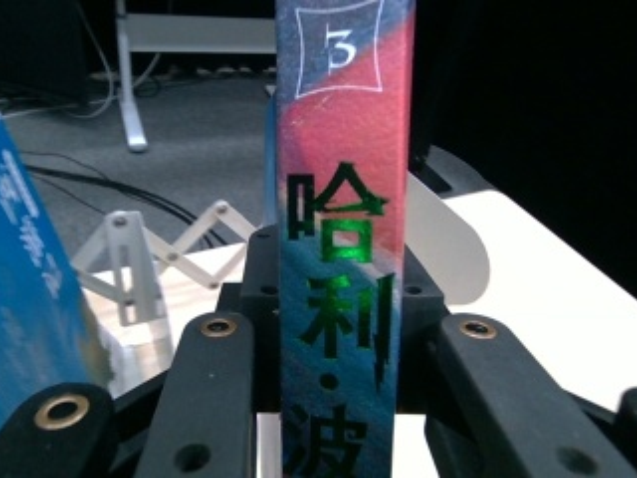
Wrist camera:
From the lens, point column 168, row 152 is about 1.71 m away.
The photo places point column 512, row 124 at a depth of 1.51 m.
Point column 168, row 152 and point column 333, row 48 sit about 1.79 m from each other.
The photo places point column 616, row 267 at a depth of 1.20 m.
